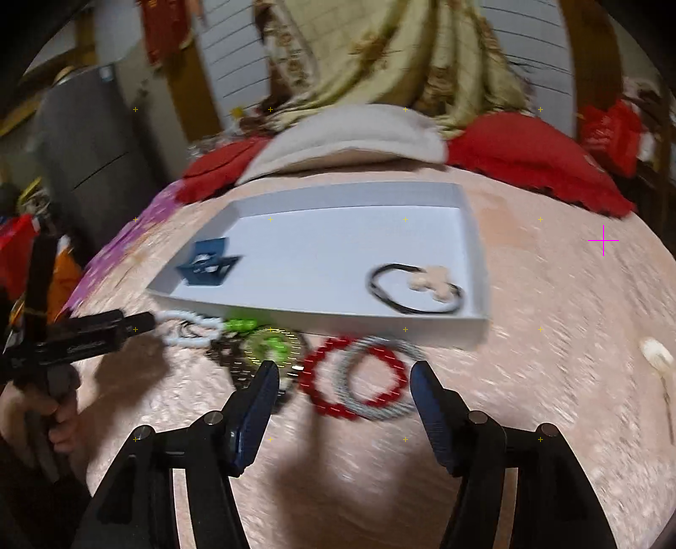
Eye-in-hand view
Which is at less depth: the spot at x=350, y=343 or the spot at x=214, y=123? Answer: spot at x=350, y=343
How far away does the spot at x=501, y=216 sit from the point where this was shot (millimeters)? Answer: 258
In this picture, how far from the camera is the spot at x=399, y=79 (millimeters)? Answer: 615
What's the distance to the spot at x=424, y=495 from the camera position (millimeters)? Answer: 102
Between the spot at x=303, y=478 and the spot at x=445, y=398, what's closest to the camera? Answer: spot at x=445, y=398
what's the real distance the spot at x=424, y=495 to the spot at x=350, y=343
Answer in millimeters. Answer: 108
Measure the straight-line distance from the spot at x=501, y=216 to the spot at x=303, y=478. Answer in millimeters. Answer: 323
